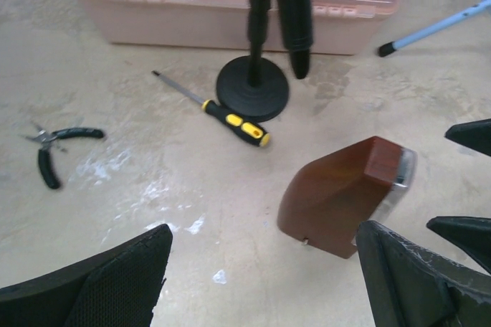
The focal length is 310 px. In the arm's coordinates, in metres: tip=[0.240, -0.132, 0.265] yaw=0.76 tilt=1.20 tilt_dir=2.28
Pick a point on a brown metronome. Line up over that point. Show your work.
Brown metronome: at (346, 189)
Going straight down, the gripper lands at: (250, 267)
Error right in the picture ≈ 0.071 m
Error up in the picture ≈ 0.050 m
Picture right, in the arm's axes = (cos(yaw), sin(yaw)) = (cos(0.76), sin(0.76)) = (0.725, 0.689)
Picture up, in the arm's axes = (-sin(yaw), cos(yaw)) = (-0.689, 0.725)
Move = error right × picture right + error up × picture up = 0.071 × (0.725, 0.689) + 0.050 × (-0.689, 0.725) = (0.017, 0.085) m
Target = tip + move = (0.240, -0.132) + (0.017, 0.085) = (0.257, -0.047) m
Distance to move = √(0.017² + 0.085²) = 0.087 m
Lined up to begin with (within 0.02 m)? 0.087 ≥ 0.02, so no
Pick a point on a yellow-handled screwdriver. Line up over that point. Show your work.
Yellow-handled screwdriver: at (247, 129)
Going straight down, the gripper lands at: (250, 267)
Error right in the picture ≈ -0.011 m
Error up in the picture ≈ 0.174 m
Picture right, in the arm's axes = (cos(yaw), sin(yaw)) = (cos(0.76), sin(0.76)) = (0.725, 0.689)
Picture up, in the arm's axes = (-sin(yaw), cos(yaw)) = (-0.689, 0.725)
Move = error right × picture right + error up × picture up = -0.011 × (0.725, 0.689) + 0.174 × (-0.689, 0.725) = (-0.128, 0.119) m
Target = tip + move = (0.240, -0.132) + (-0.128, 0.119) = (0.112, -0.013) m
Distance to move = √((-0.128)² + 0.119²) = 0.175 m
Lined up to begin with (within 0.02 m)? 0.175 ≥ 0.02, so no
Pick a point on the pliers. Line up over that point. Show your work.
Pliers: at (46, 138)
Going straight down, the gripper lands at: (250, 267)
Error right in the picture ≈ -0.266 m
Error up in the picture ≈ 0.155 m
Picture right, in the arm's axes = (cos(yaw), sin(yaw)) = (cos(0.76), sin(0.76)) = (0.725, 0.689)
Picture up, in the arm's axes = (-sin(yaw), cos(yaw)) = (-0.689, 0.725)
Move = error right × picture right + error up × picture up = -0.266 × (0.725, 0.689) + 0.155 × (-0.689, 0.725) = (-0.300, -0.071) m
Target = tip + move = (0.240, -0.132) + (-0.300, -0.071) = (-0.060, -0.203) m
Distance to move = √((-0.300)² + (-0.071)²) = 0.308 m
Lined up to begin with (within 0.02 m)? 0.308 ≥ 0.02, so no
